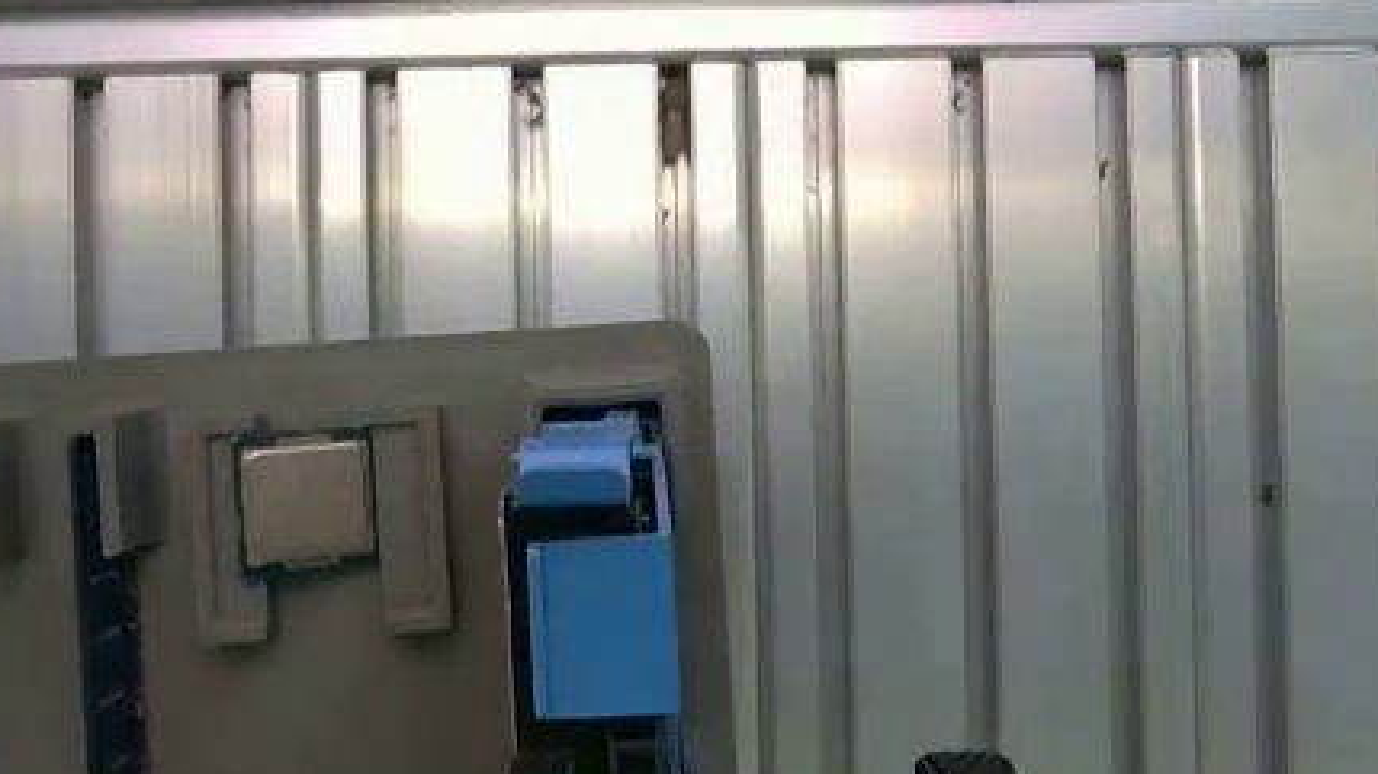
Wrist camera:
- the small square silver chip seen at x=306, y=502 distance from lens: 327 millimeters
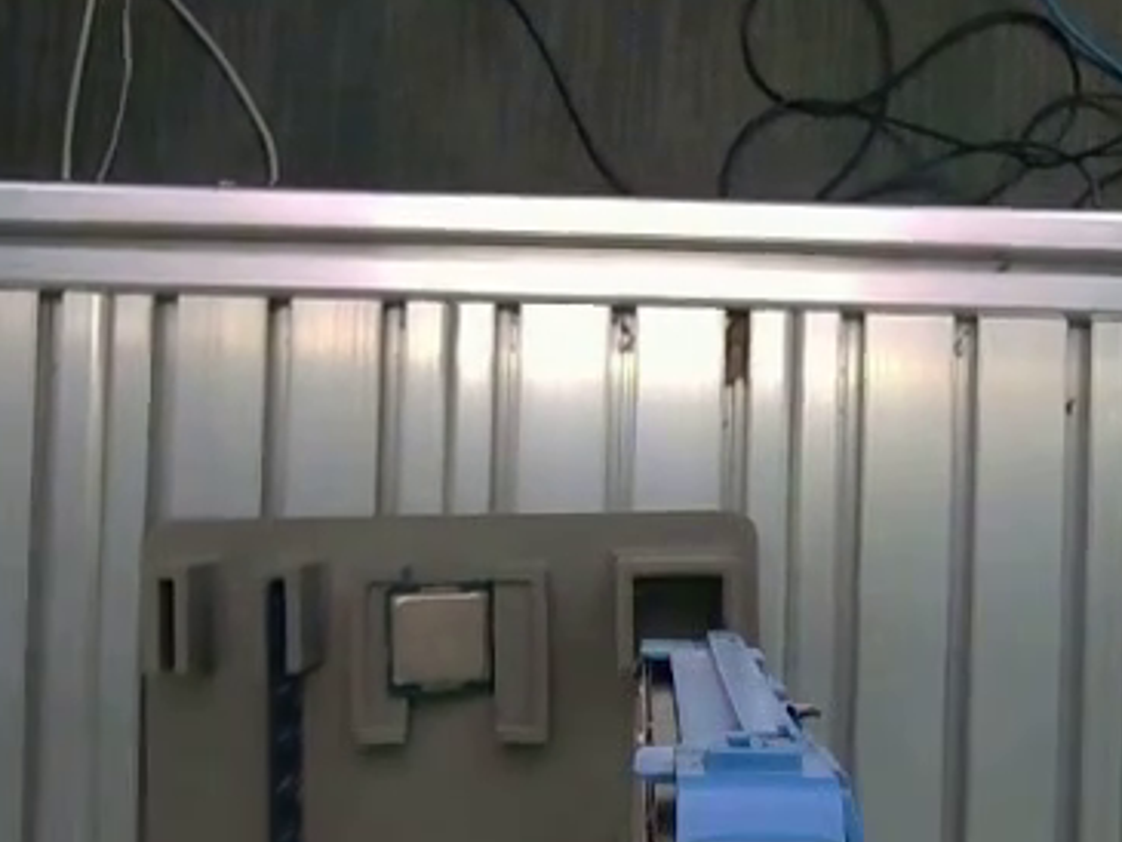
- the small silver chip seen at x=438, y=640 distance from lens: 406 millimeters
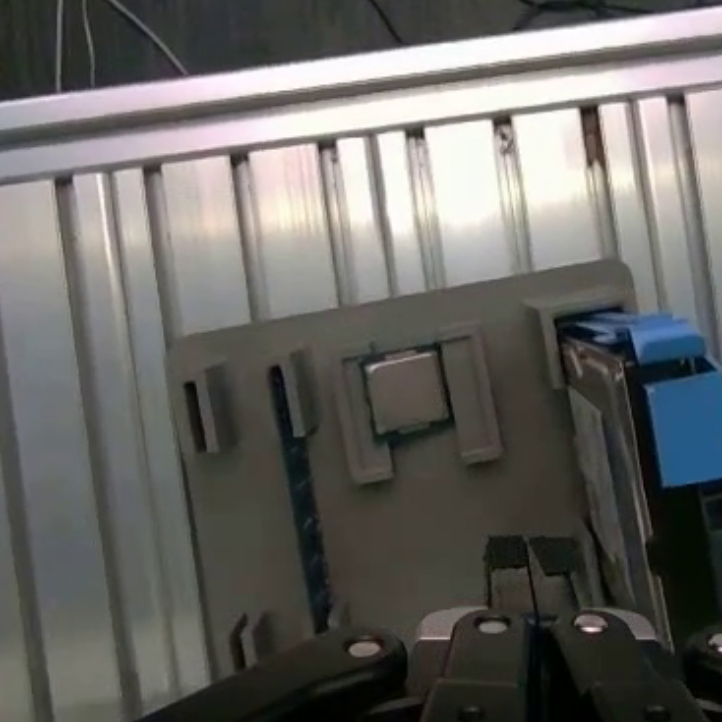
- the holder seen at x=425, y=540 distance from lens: 341 millimeters
